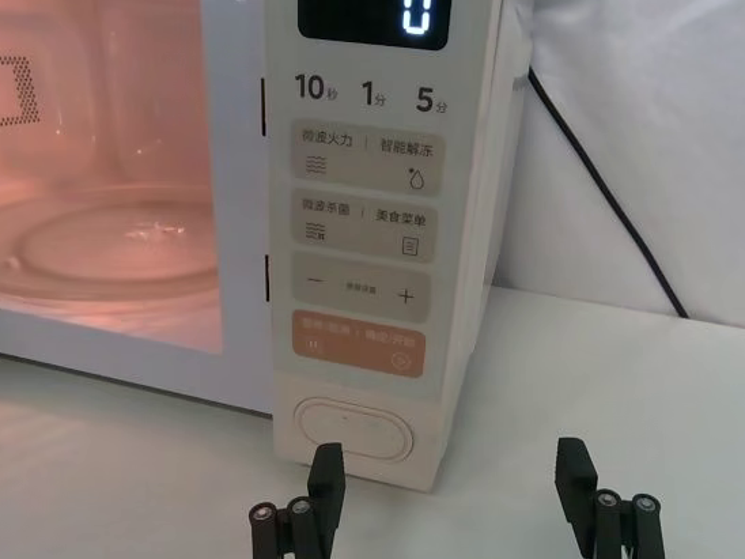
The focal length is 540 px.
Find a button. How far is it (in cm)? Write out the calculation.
Pixel: (373, 433)
Opposite edges: (295, 415), (412, 442)
Apparent span = √((412 - 295)² + (442 - 415)²) = 120 px
Physical span ≈ 5.6 cm
Depth = focal length × physical span / apparent span = 540 × 5.6 / 120 = 25.2 cm
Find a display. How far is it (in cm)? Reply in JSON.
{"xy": [351, 3], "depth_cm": 17.5}
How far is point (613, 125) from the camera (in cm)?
43.3
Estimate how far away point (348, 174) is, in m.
0.20
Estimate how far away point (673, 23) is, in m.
0.40
